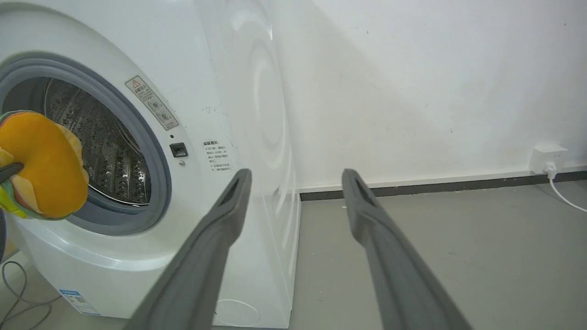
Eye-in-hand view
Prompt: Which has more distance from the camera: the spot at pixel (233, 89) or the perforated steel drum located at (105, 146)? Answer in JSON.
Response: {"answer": "perforated steel drum located at (105, 146)"}

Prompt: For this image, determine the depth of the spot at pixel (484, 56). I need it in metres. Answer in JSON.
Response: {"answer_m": 0.670}

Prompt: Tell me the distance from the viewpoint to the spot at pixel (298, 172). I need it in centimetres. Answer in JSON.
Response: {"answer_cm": 90.9}

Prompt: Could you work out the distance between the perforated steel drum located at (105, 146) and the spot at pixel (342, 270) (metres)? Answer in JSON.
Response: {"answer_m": 0.841}

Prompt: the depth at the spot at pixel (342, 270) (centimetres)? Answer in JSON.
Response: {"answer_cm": 65.3}

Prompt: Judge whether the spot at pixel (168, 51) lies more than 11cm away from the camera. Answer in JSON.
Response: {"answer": true}

